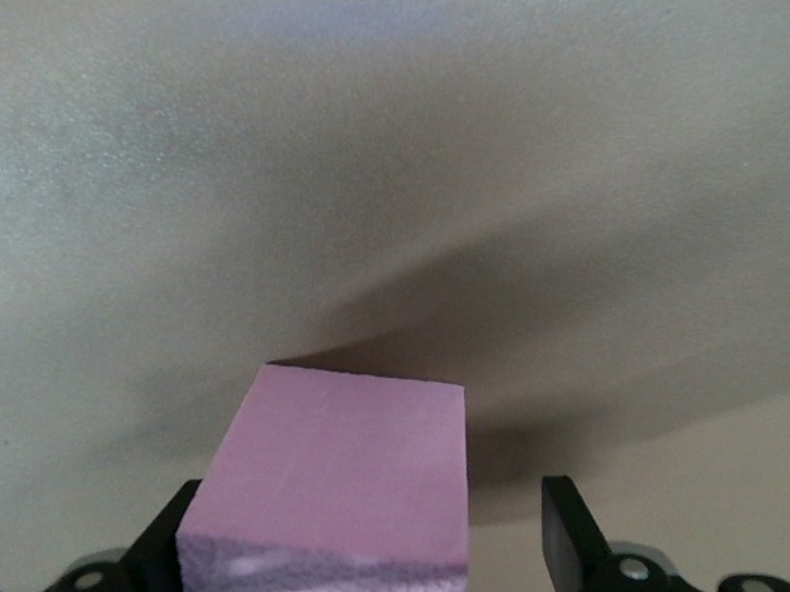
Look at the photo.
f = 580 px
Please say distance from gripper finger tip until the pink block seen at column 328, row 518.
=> 47 mm.
